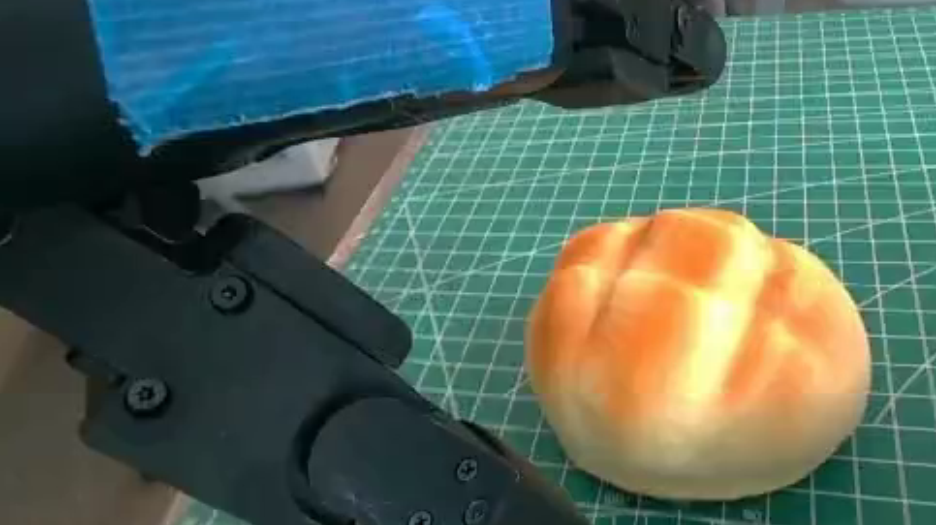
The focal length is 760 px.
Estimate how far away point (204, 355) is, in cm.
7.6
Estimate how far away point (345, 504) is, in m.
0.083
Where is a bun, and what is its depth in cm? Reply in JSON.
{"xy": [698, 345], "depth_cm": 15.4}
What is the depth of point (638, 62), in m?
0.124
